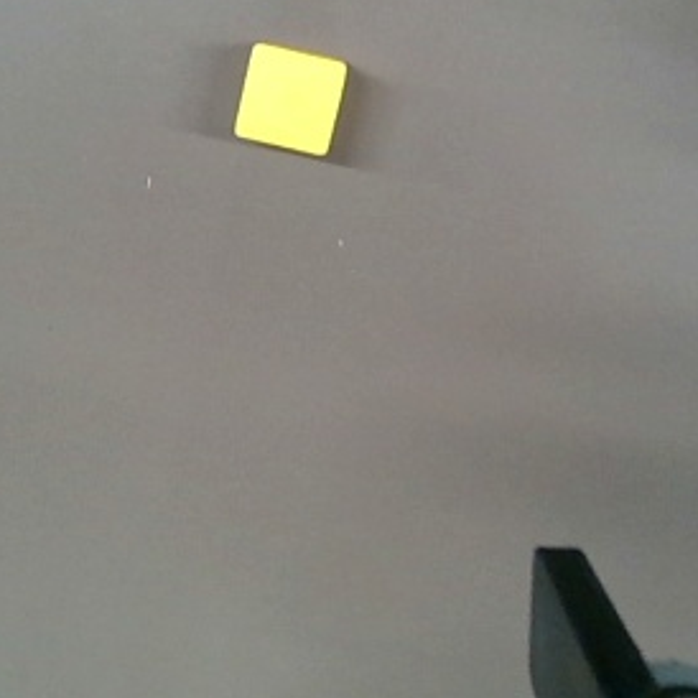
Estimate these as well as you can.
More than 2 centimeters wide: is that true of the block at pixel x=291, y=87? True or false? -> true
